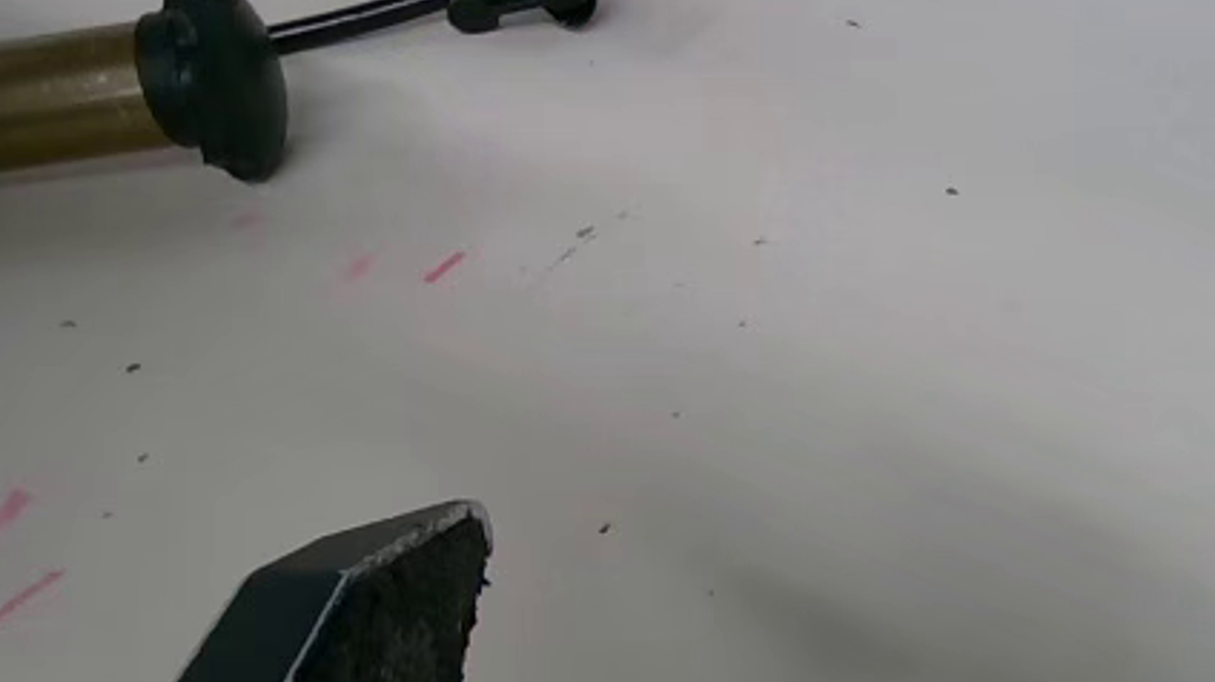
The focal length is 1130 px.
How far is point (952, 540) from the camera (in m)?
0.172
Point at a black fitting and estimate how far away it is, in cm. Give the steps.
Position in the image: (207, 70)
Endpoints: (150, 103), (273, 54)
Size in the image = √((273 − 150)² + (103 − 54)²) = 132 px
True size ≈ 2.8 cm
Distance = focal length × true size ÷ size in the image = 1130 × 2.8 ÷ 132 = 24.0 cm
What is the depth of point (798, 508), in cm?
17.9
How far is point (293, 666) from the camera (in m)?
0.065
